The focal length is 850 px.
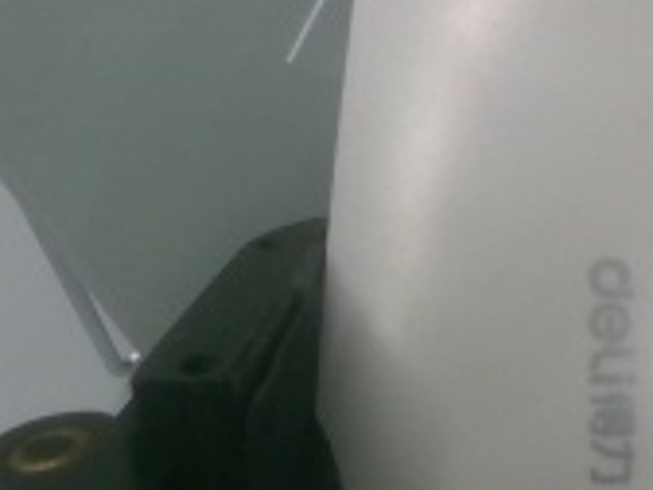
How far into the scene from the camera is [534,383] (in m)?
0.082

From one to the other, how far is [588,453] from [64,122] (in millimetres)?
104

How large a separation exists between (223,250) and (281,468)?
0.302 ft

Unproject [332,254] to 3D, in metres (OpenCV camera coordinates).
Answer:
(0.001, 0.001, 0.092)

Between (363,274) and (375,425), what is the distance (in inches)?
0.61

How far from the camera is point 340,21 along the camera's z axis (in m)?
0.177

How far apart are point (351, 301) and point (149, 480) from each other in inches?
1.05

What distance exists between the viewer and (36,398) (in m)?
0.302

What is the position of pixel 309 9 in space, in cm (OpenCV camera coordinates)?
(-0.3, -4.7, 17.3)

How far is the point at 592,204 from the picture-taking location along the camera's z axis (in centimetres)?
8.4

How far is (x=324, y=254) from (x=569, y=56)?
0.112 ft

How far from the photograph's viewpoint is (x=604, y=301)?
8.2cm

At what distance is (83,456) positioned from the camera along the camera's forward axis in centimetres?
7.0

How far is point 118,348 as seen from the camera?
30.3cm

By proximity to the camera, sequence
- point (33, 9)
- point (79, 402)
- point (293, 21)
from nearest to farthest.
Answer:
point (33, 9), point (293, 21), point (79, 402)

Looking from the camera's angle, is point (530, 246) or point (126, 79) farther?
point (126, 79)

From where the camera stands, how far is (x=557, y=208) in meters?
0.085

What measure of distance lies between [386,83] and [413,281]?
0.022 m

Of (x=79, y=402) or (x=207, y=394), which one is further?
(x=79, y=402)

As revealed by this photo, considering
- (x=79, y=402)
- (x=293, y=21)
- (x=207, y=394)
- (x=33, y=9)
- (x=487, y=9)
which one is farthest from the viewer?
(x=79, y=402)

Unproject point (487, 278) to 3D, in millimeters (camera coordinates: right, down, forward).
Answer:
(17, 3, 85)

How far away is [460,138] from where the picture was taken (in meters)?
0.089

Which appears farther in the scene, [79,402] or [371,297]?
[79,402]
